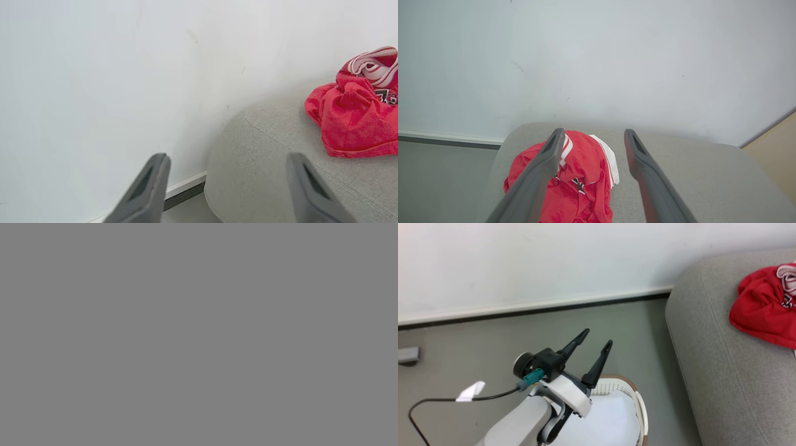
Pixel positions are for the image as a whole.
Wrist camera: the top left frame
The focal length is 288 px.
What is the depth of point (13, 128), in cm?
40.2
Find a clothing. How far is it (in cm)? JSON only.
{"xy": [376, 116], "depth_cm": 39.8}
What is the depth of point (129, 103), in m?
0.513
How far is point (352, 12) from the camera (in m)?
0.873
